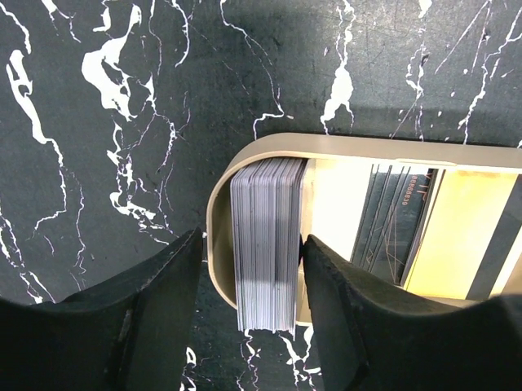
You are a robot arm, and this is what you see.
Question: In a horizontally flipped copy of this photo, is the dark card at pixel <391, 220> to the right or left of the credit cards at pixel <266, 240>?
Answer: Left.

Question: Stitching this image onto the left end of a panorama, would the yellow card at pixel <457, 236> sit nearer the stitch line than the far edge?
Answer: Yes.

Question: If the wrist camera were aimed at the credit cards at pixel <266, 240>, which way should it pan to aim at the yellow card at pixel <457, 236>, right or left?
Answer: Right.

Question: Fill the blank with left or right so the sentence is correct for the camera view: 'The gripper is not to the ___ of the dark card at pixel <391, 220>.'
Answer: Right.

